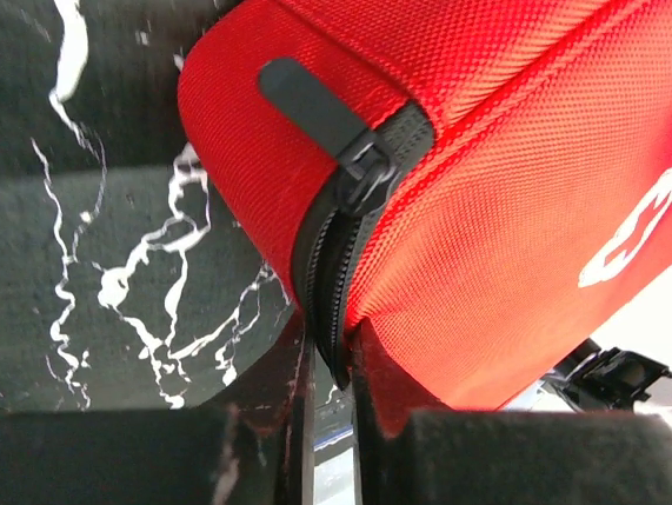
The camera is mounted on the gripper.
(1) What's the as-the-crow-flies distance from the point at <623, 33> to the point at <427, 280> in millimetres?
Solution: 76 mm
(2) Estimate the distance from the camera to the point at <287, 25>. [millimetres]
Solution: 117 mm
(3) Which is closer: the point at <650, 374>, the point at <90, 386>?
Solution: the point at <90, 386>
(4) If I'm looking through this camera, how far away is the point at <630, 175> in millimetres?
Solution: 153 mm
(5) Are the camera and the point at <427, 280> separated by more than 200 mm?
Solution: no
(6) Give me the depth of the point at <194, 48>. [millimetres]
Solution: 134 mm
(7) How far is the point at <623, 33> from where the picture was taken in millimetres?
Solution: 108 mm
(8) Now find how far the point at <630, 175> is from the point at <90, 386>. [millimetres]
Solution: 244 mm
